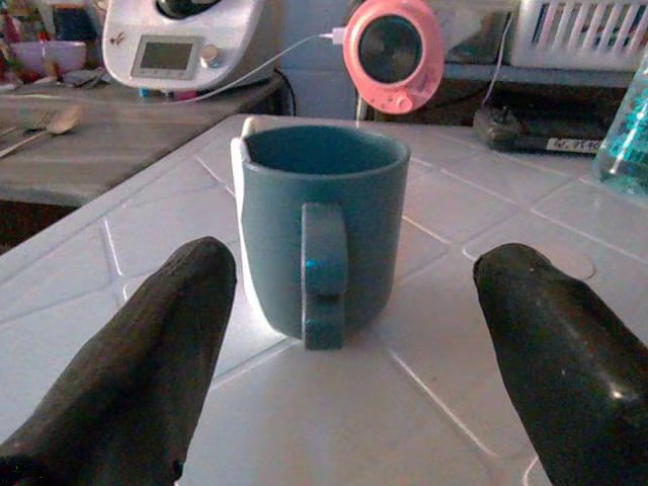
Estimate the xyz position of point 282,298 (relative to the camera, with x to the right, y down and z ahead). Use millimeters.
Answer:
(-17, 25, 168)

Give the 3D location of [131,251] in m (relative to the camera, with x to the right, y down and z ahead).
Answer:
(-0.127, 0.009, 0.271)

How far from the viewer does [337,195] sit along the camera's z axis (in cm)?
15.5

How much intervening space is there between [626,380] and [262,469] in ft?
0.408

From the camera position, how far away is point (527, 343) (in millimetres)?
74

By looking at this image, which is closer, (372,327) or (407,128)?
(372,327)

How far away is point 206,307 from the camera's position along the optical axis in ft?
0.267

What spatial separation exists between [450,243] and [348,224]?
15.5cm

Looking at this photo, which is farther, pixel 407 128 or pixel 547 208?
pixel 407 128

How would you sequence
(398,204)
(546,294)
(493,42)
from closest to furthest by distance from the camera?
(546,294), (398,204), (493,42)

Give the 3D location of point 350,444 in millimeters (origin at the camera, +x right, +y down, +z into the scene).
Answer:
(10, 78, 154)

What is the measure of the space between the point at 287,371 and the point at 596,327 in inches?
5.60

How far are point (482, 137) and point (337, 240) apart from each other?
440mm

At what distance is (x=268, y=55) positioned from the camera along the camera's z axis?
72.0 centimetres

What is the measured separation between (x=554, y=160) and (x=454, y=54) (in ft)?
0.672

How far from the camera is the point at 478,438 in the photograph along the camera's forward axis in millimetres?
156

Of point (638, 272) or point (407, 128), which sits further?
point (407, 128)

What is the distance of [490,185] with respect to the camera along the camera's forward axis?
393mm

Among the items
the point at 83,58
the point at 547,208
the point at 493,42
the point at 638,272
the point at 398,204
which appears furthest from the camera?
the point at 83,58

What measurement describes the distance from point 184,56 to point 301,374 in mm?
625

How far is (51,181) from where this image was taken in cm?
37.1

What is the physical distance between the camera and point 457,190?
38.0 centimetres

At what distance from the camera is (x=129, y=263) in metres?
0.257
